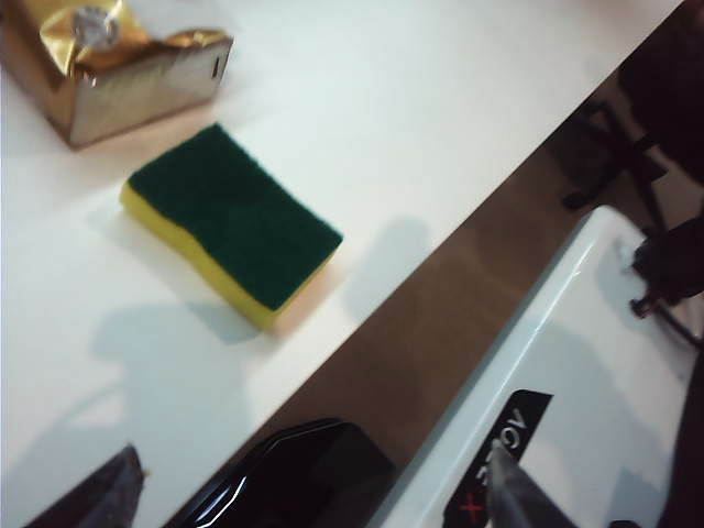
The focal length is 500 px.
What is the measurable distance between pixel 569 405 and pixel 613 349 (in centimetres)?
8.4

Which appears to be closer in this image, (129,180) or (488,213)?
(129,180)

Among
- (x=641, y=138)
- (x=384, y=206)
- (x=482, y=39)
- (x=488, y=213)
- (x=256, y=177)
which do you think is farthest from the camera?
(x=641, y=138)

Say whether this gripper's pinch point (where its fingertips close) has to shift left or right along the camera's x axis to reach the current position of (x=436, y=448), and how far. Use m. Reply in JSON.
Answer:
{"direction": "right", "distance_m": 0.055}

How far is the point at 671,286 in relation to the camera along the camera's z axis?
1.482 ft

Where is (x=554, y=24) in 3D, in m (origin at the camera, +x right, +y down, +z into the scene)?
(0.245, -0.305, 0.636)

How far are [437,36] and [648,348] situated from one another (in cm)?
35.2

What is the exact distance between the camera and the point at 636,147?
1.79m

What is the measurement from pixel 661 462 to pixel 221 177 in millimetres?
386

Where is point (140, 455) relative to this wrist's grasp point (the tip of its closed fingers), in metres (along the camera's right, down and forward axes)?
(-0.092, 0.049, 0.134)

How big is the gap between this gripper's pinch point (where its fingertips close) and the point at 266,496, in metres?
0.90

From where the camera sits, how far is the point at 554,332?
15.54 inches

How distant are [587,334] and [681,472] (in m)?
0.12

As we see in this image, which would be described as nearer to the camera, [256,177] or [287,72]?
[256,177]

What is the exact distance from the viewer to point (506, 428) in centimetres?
32.9

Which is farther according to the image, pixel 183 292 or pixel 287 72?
pixel 287 72

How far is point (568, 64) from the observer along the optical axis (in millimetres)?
606

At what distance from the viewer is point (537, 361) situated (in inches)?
14.63

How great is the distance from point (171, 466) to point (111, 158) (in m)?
0.17

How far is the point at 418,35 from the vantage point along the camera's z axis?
483 millimetres

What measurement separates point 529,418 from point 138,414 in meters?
0.25

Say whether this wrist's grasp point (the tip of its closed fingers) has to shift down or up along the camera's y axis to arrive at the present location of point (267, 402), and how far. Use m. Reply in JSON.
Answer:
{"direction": "down", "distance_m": 0.035}

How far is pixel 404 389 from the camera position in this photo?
1146mm

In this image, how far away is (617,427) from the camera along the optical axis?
38.0 cm

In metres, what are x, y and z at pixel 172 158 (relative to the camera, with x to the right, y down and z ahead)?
(-0.102, -0.057, 0.269)

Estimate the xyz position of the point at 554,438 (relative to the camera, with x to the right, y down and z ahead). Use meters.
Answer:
(0.133, 0.119, 0.345)

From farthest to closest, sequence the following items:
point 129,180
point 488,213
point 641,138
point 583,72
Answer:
point 641,138 > point 488,213 > point 583,72 > point 129,180
